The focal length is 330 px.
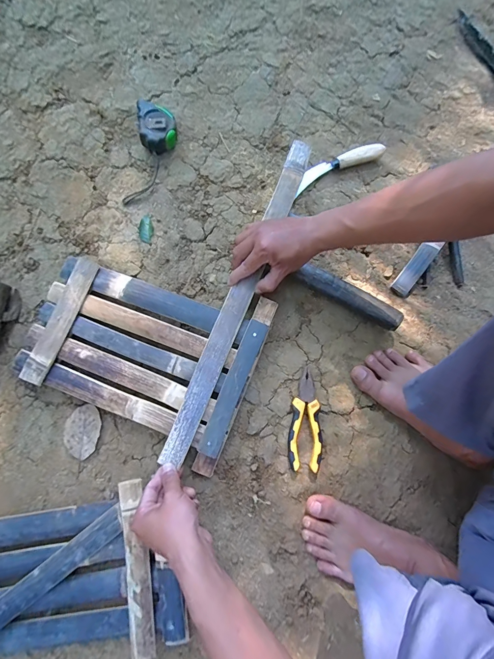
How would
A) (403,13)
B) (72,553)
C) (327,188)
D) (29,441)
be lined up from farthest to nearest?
(403,13) → (327,188) → (29,441) → (72,553)

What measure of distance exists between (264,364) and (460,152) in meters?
0.555

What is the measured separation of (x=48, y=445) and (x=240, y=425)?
0.997ft

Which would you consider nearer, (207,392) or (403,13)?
(207,392)

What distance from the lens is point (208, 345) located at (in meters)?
0.499

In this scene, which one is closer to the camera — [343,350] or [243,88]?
[343,350]

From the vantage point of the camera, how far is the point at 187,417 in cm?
48.2

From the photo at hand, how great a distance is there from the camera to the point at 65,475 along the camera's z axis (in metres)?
0.513

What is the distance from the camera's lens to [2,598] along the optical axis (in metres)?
0.447

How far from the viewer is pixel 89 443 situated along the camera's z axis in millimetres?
516

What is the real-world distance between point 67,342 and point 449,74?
87.5 cm

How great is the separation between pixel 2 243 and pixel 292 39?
684 millimetres

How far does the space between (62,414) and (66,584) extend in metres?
0.238

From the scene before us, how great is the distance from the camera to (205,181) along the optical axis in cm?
60.0

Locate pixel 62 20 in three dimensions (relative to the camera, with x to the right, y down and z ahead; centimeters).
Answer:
(-36.8, -61.7, 65.3)

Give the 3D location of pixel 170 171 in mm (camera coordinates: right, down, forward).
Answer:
(-141, -292, 603)

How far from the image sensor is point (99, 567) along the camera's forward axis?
1.565 ft

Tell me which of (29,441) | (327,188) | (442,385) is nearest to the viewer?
(442,385)

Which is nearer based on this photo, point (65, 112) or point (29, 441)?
point (29, 441)

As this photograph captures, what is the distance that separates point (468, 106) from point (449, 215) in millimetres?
497

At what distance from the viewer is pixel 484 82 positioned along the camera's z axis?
0.645m

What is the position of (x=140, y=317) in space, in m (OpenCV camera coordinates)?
(-0.169, -0.019, 0.520)

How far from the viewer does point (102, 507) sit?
483 millimetres
